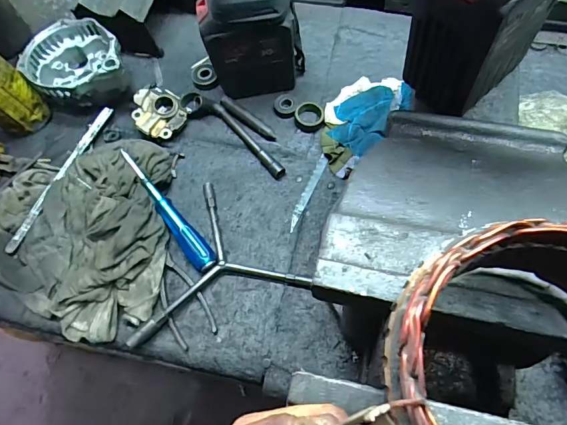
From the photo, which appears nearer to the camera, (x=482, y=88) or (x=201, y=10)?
(x=482, y=88)

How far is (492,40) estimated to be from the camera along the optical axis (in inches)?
11.22

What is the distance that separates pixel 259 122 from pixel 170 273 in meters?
0.240

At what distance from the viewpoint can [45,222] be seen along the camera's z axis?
55.2 cm

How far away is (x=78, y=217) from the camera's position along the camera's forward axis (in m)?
0.543

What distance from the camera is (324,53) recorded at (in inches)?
24.80

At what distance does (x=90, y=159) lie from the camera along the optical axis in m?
0.548

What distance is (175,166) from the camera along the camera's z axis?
1.888 feet

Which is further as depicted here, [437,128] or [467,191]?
[437,128]

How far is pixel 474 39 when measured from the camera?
0.292 meters

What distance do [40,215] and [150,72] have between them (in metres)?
0.266

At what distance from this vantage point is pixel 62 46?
625 millimetres

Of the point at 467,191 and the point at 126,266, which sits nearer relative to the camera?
the point at 467,191

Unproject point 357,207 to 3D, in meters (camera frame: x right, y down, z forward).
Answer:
(0.044, -0.003, 0.236)

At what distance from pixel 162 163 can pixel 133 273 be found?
14.6 centimetres

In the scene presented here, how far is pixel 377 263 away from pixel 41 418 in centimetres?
149.6

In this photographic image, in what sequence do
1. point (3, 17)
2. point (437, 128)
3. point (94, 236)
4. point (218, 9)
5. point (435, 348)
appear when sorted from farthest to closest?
point (3, 17) → point (94, 236) → point (218, 9) → point (437, 128) → point (435, 348)

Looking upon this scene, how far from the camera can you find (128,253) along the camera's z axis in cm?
48.6

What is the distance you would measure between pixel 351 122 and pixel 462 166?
0.319 metres

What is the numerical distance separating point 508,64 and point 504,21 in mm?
114

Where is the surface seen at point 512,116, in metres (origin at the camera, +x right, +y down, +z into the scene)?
(0.222, -0.094, 0.376)

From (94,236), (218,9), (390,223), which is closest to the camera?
(390,223)

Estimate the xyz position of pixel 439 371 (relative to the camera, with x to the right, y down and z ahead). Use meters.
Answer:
(0.116, 0.118, 0.295)
